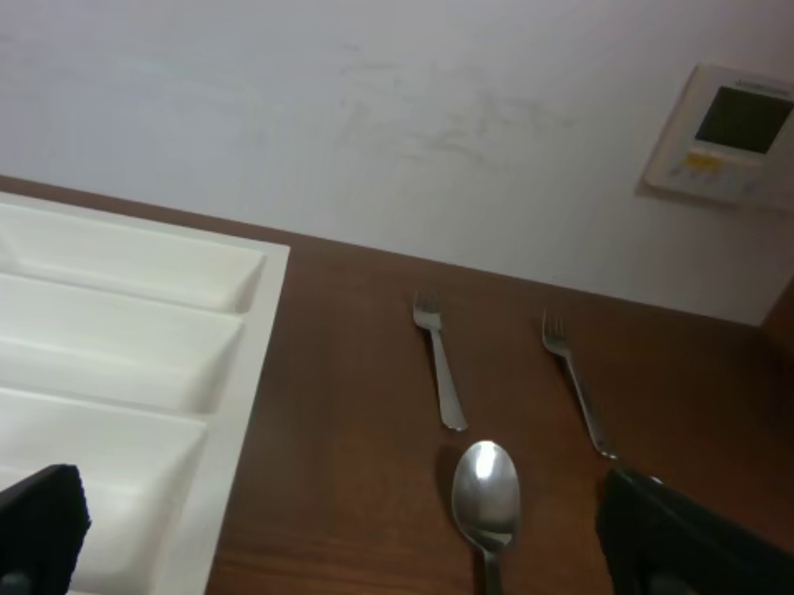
Taking x to grow rightward, would the offset dx = x_object - x_centre for the white cutlery tray @ column 40, row 331 be positive or negative? negative
If the hand sits mid-frame, which side of it, right or left, has more room to spare because of the white cutlery tray @ column 40, row 331? right
